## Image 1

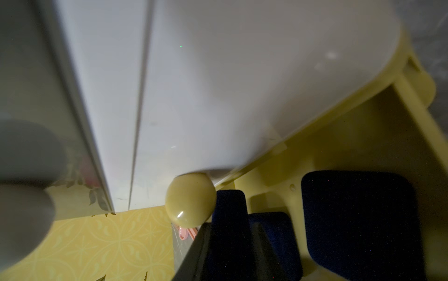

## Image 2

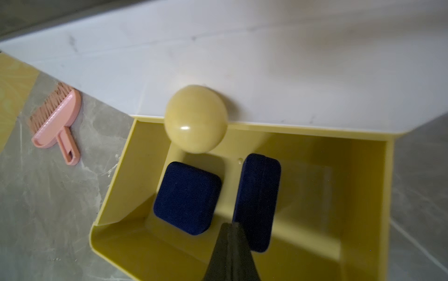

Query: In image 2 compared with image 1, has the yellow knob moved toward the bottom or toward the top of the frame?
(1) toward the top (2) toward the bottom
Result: (1)
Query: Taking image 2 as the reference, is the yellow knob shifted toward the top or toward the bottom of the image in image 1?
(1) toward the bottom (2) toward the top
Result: (1)
